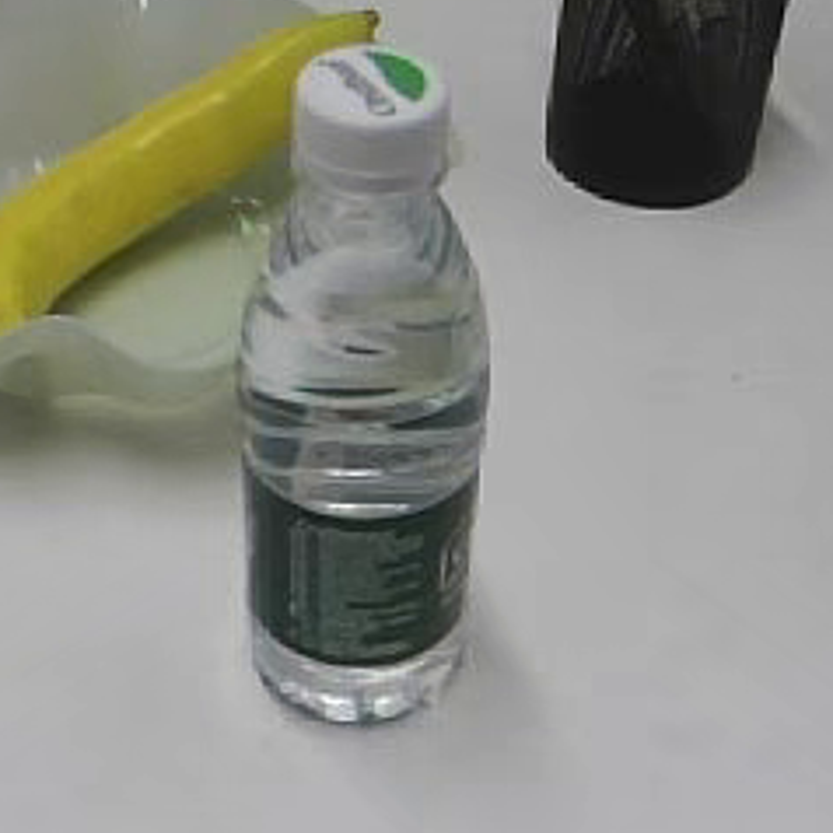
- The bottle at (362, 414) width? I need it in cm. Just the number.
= 5.5
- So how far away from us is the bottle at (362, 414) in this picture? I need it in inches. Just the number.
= 14.7
